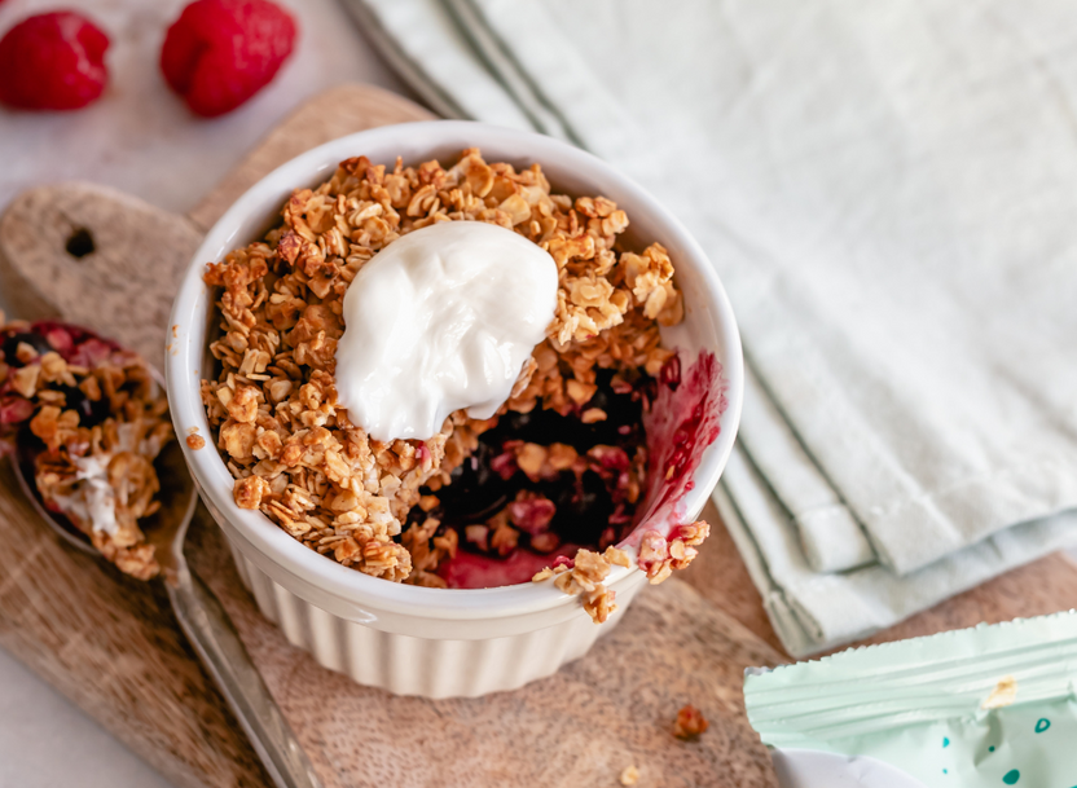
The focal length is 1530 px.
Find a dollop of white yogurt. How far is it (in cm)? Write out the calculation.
Location: (440, 328)
Endpoints: (350, 415), (531, 242)
Span in pixels = √((531 − 350)² + (415 − 242)²) = 250 px
True span ≈ 3.8 cm
Distance from the camera = focal length × true span / span in pixels = 1530 × 3.8 / 250 = 23.3 cm
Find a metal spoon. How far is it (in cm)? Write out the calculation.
Location: (196, 611)
Endpoints: (25, 428), (316, 786)
Span in pixels = √((316 − 25)² + (786 − 428)²) = 461 px
True span ≈ 8.2 cm
Distance from the camera = focal length × true span / span in pixels = 1530 × 8.2 / 461 = 27.2 cm
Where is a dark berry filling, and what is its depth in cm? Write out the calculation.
Location: (548, 481)
Endpoints: (439, 567), (654, 386)
Span in pixels = √((654 − 439)² + (567 − 386)²) = 281 px
True span ≈ 4.7 cm
Distance from the camera = focal length × true span / span in pixels = 1530 × 4.7 / 281 = 25.6 cm
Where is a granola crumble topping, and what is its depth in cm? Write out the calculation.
Location: (420, 475)
Endpoints: (214, 343), (637, 417)
Span in pixels = √((637 − 214)² + (417 − 343)²) = 429 px
True span ≈ 6.8 cm
Distance from the camera = focal length × true span / span in pixels = 1530 × 6.8 / 429 = 24.3 cm
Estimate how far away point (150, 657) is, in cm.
27.2
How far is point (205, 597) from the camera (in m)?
0.274
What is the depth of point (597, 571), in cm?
22.6
